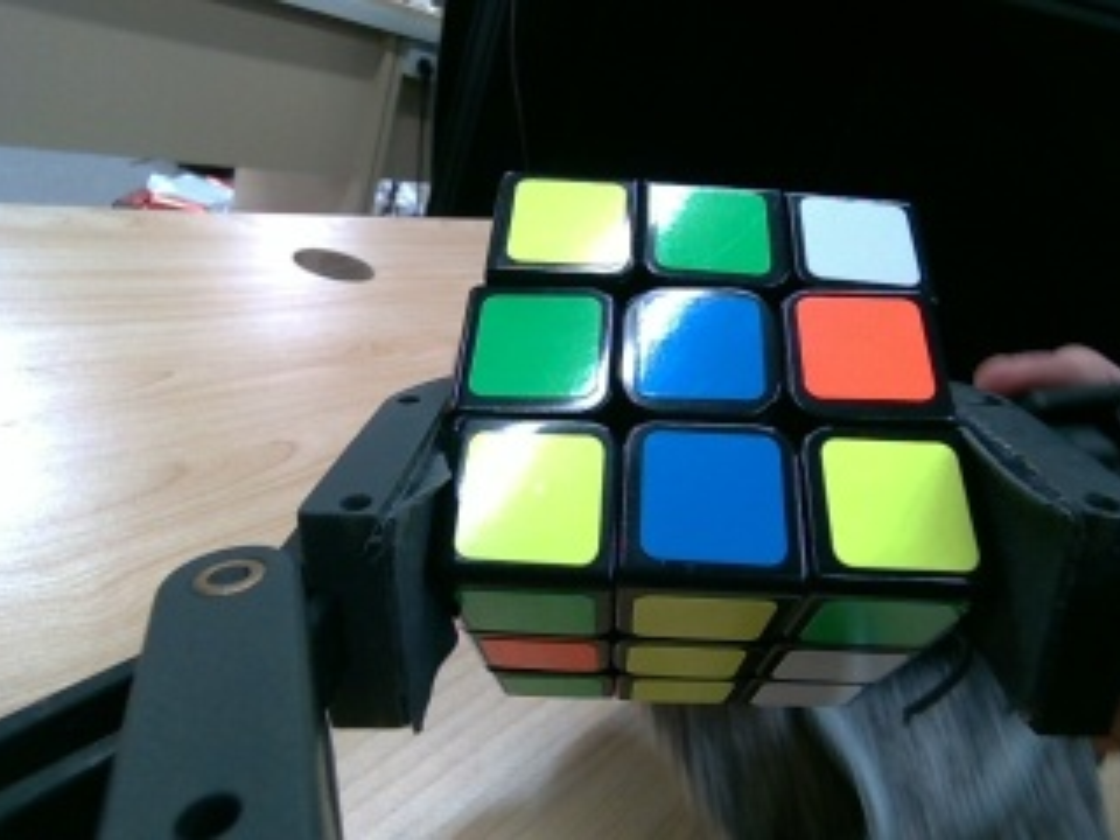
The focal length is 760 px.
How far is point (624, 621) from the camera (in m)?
0.085
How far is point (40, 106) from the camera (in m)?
1.305
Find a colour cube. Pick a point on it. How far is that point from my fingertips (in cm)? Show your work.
Where the fingertips would meet: at (679, 433), depth ≈ 11.2 cm
Colour cube: at (712, 551), depth ≈ 7.8 cm
Forward = object depth - fingertip depth = 7.8 - 11.2 = -3.4 cm
Right of the fingertips ≈ 0.0 cm
Down from the fingertips ≈ 1.2 cm
Straight-line distance = √(forward² + right² + down²) = √((-3.4)² + 0.0² + 1.2²) = 3.6 cm
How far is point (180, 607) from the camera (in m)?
0.066
